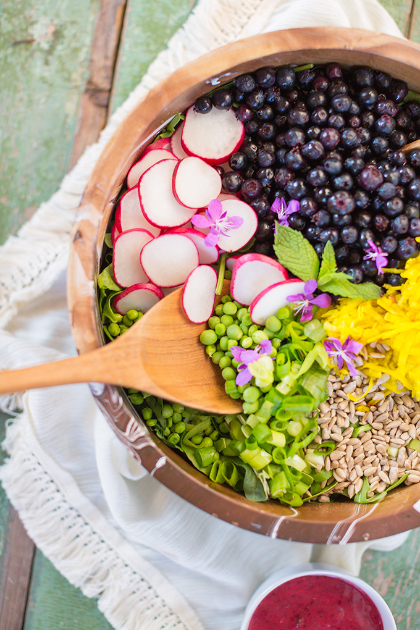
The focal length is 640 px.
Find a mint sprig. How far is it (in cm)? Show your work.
Pixel: (312, 269)
Edges: (275, 238), (376, 298)
Size in pixels = sqrt((376 - 275)**2 + (298 - 238)**2) = 117 px
Physical size ~ 6.1 cm
Depth = focal length * physical size / size in pixels = 640 * 6.1 / 117 = 33.4 cm
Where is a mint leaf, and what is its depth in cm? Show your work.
Pixel: (352, 289)
Edges: (322, 285), (380, 293)
Size in pixels = sqrt((380 - 322)**2 + (293 - 285)**2) = 59 px
Physical size ~ 3.0 cm
Depth = focal length * physical size / size in pixels = 640 * 3.0 / 59 = 32.5 cm
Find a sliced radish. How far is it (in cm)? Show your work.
Pixel: (162, 196)
Edges: (152, 165), (171, 226)
Size in pixels = sqrt((171 - 152)**2 + (226 - 165)**2) = 64 px
Physical size ~ 3.4 cm
Depth = focal length * physical size / size in pixels = 640 * 3.4 / 64 = 34.0 cm
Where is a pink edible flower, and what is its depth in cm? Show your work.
Pixel: (216, 222)
Edges: (192, 223), (243, 222)
Size in pixels = sqrt((243 - 192)**2 + (223 - 222)**2) = 51 px
Physical size ~ 2.7 cm
Depth = focal length * physical size / size in pixels = 640 * 2.7 / 51 = 33.9 cm
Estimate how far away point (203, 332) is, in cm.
34.5
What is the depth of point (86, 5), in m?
0.42
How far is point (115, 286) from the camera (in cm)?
34.6
